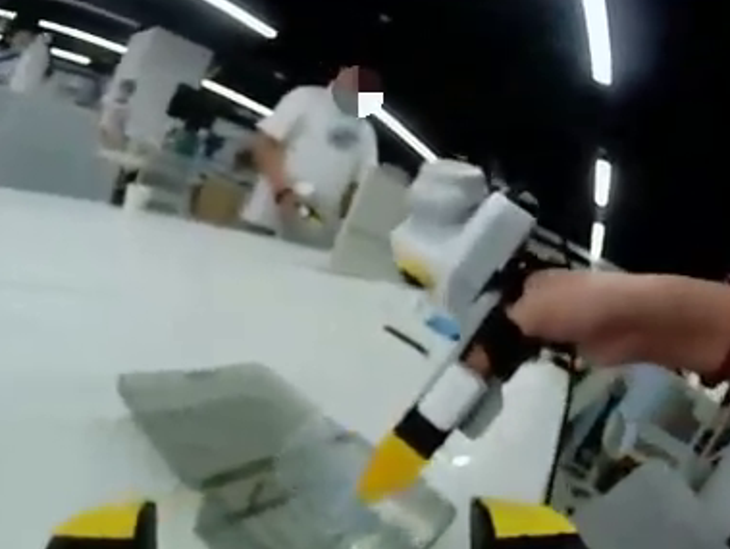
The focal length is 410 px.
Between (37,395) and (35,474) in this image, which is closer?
(35,474)

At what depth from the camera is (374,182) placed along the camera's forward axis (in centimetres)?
133.3

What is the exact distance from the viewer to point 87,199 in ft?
3.528

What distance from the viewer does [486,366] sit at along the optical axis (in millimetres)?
194

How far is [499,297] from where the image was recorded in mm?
203

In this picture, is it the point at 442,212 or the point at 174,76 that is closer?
the point at 442,212

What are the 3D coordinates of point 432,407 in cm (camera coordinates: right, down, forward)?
(3.4, 6.3, 19.0)

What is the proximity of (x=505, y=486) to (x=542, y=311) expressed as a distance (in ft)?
1.166

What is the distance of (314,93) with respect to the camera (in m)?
1.727

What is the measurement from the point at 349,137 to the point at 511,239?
1685 millimetres

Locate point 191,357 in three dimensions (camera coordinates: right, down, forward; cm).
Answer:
(-19.2, 9.0, 42.0)

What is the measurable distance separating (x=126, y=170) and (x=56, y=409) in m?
3.021

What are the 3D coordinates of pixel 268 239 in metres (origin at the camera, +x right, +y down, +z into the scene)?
(-0.361, -0.136, 1.523)

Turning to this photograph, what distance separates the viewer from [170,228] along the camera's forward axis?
3.298 ft

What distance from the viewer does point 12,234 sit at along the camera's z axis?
49.0cm

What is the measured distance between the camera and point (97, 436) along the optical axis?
0.779ft

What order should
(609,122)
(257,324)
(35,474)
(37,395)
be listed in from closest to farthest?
1. (35,474)
2. (37,395)
3. (257,324)
4. (609,122)

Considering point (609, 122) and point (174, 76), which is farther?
point (174, 76)

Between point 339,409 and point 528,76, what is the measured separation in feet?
12.810

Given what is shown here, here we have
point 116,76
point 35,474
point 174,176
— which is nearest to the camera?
point 35,474

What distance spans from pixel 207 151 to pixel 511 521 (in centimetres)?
451.2

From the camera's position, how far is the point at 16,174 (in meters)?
0.811

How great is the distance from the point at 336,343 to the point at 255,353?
200mm
